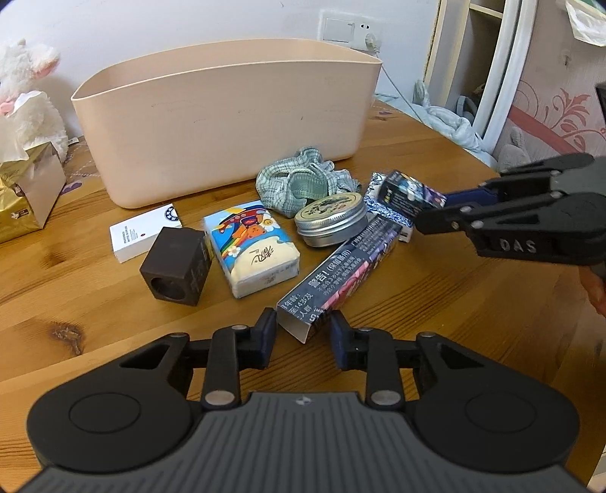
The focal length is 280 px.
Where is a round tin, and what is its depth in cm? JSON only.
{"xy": [331, 220], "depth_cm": 18.8}
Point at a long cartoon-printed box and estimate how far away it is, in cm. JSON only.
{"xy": [255, 252], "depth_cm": 17.9}
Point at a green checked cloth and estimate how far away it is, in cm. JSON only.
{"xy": [291, 180], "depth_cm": 21.3}
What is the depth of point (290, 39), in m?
0.327
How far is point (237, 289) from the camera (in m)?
0.170
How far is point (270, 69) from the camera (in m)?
0.177
